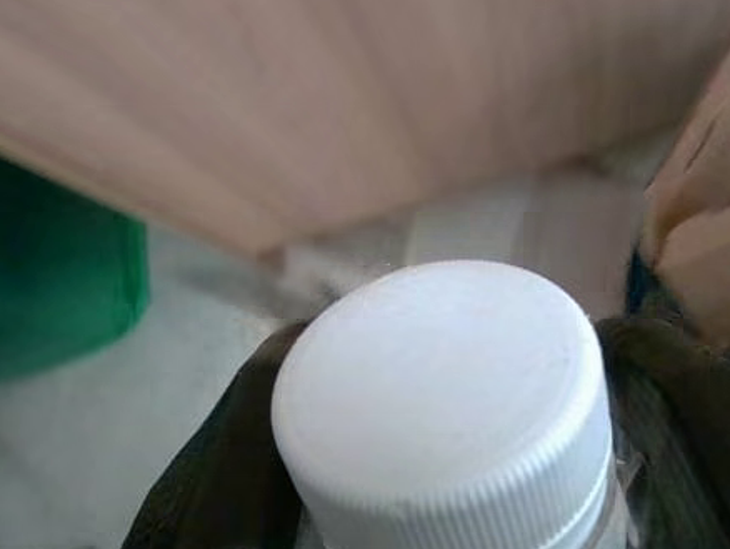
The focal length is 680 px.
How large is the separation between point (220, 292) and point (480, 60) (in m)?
0.50

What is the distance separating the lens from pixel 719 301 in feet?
1.45

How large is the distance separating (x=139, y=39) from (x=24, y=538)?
0.73m

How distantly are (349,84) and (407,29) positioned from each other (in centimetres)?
6.0

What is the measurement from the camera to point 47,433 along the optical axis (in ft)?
2.89

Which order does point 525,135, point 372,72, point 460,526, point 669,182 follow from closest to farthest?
point 460,526 → point 669,182 → point 372,72 → point 525,135

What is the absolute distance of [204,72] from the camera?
0.41m

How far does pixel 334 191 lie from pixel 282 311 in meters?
0.24

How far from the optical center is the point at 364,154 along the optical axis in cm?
55.9

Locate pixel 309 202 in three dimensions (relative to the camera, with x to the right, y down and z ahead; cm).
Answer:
(-5.0, -6.6, 63.3)

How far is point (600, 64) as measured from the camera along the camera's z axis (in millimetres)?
499

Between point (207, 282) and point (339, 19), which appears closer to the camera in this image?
point (339, 19)

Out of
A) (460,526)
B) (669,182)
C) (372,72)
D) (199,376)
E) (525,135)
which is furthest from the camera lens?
(199,376)

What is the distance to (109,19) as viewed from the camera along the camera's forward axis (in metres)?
0.35

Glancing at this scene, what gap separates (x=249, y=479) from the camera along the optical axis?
0.203ft

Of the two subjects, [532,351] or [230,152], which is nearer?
[532,351]

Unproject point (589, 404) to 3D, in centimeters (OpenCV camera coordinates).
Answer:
(2.1, 1.2, 6.0)

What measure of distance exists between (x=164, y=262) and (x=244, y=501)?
0.86m

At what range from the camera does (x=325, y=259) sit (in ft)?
2.67

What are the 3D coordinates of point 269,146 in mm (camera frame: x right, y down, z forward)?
(-69, -95, 508)

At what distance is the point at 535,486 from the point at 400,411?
0.01m

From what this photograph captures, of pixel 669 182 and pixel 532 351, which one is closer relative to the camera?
pixel 532 351

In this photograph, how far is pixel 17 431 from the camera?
2.931 feet
